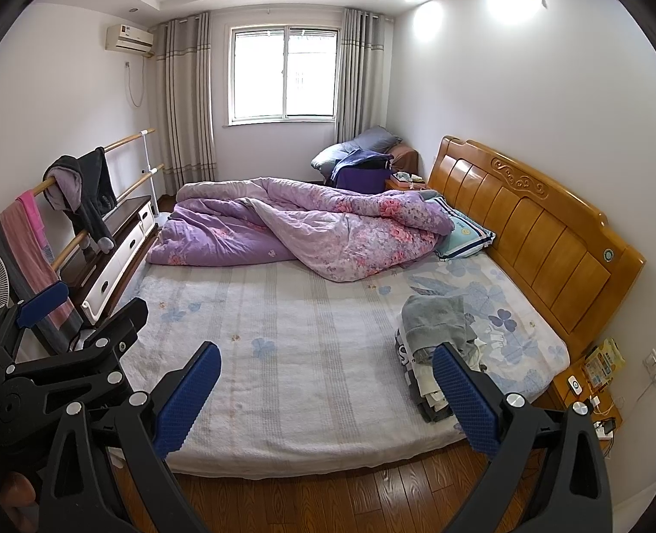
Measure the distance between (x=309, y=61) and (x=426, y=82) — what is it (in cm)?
144.3

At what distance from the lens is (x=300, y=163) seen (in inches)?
126.29

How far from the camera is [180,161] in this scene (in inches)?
109.54

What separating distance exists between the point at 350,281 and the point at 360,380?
51.0cm

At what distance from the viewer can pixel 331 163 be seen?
8.705 feet

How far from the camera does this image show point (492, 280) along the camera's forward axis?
1.30 m

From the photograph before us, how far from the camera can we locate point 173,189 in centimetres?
295.5

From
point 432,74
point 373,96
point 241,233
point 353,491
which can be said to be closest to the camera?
point 353,491

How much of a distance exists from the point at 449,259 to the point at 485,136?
99.8 cm

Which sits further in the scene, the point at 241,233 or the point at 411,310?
the point at 241,233

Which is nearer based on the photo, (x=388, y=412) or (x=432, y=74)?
(x=388, y=412)

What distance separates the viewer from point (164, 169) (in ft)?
9.12

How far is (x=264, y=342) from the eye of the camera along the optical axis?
0.91 metres

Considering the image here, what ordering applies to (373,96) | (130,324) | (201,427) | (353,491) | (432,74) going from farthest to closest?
(373,96)
(432,74)
(353,491)
(201,427)
(130,324)

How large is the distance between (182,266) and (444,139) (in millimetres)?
2148

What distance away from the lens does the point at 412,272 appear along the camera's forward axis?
1.33 metres

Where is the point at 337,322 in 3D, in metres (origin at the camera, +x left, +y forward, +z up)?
(-0.038, 1.022, -0.218)

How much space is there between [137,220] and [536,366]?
9.750 feet

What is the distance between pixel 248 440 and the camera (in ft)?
2.02

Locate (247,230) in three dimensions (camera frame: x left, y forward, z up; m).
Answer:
(0.421, 1.344, 0.187)

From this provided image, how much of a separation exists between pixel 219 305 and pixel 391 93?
10.413 feet

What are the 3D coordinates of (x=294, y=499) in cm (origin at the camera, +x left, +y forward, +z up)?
(13.9, 78.4, -96.1)

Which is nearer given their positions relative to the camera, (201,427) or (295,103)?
(201,427)
